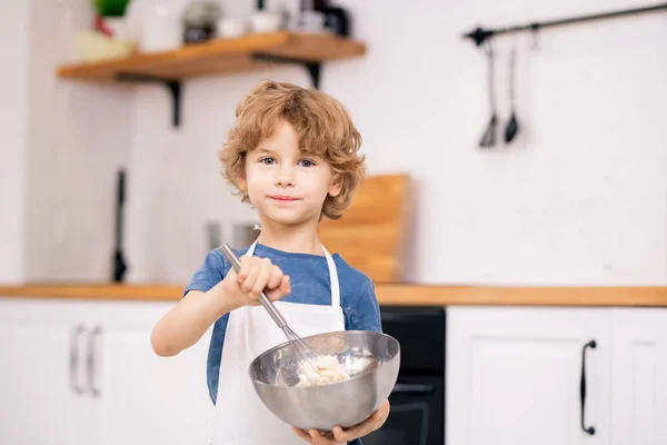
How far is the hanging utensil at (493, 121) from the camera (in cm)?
246.5
